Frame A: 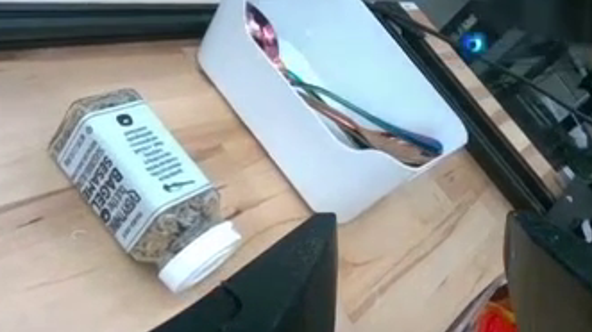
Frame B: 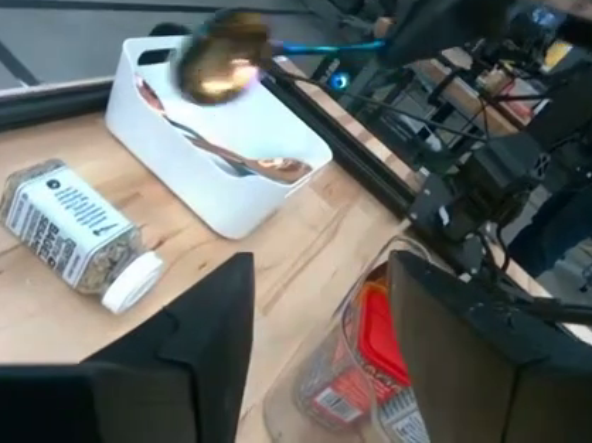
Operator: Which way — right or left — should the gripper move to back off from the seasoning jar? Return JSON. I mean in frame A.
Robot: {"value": "right"}
